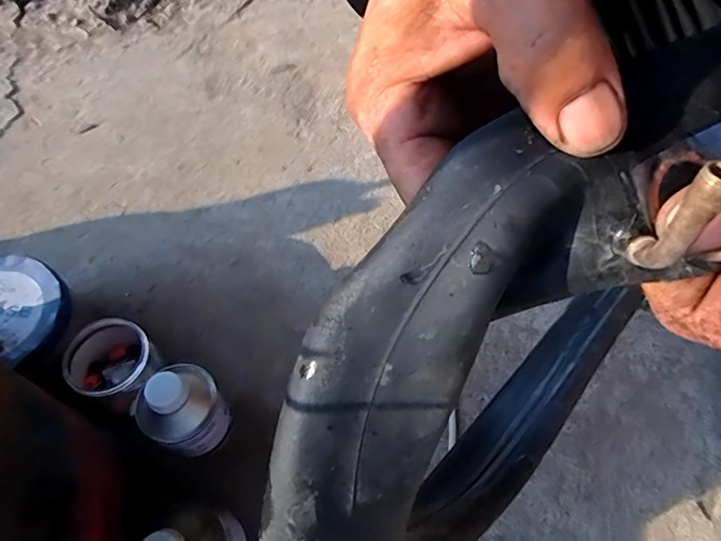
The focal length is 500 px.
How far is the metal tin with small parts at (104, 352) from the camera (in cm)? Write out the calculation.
Edges: (62, 361), (160, 361)
True span ≈ 9.3 cm
Apparent span = 160 - 62 = 98 px
Distance = focal length · true span / apparent span = 500 · 9.3 / 98 = 47.4 cm
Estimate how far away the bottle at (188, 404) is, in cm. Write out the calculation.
Edges: (132, 414), (231, 414)
True span ≈ 8.6 cm
Apparent span = 231 - 132 = 99 px
Distance = focal length · true span / apparent span = 500 · 8.6 / 99 = 43.4 cm
